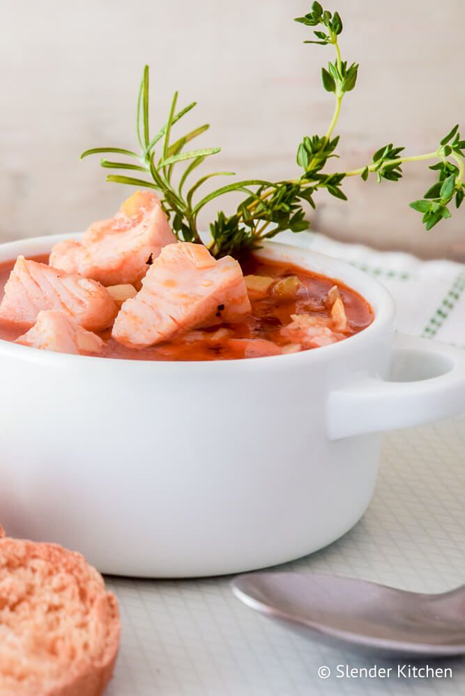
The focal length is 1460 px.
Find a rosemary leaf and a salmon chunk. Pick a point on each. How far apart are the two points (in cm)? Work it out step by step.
Rosemary leaf: pixel (188, 156), depth ~ 42.6 cm
Salmon chunk: pixel (183, 296), depth ~ 40.0 cm
Difference across the image ~ 4.2 cm
Depth difference = 42.6 - 40.0 = 2.6 cm
Total distance = sqrt(difference across the image**2 + depth difference**2) = sqrt(4.2**2 + 2.6**2) = 4.9 cm
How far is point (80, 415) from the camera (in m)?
0.372
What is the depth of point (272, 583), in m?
0.361
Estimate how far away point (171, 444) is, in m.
0.370
